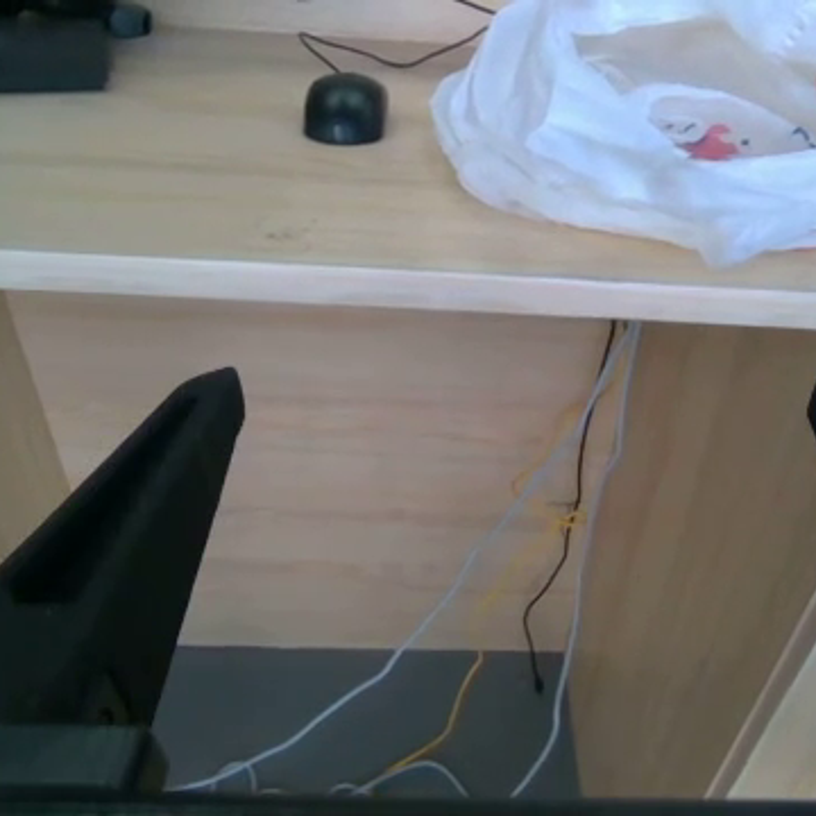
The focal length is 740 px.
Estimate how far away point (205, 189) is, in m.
0.381
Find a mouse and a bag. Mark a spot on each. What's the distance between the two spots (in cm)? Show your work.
Mouse: at (345, 121), depth ≈ 43.9 cm
Bag: at (717, 125), depth ≈ 43.9 cm
Offset in the image plane ≈ 22.3 cm
Depth offset = 43.9 − 43.9 = 0.0 cm
Straight-line distance = √(offset in the image plane² + depth offset²) = √(22.3² + 0.0²) = 22.3 cm
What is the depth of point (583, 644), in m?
1.049
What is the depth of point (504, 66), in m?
0.370
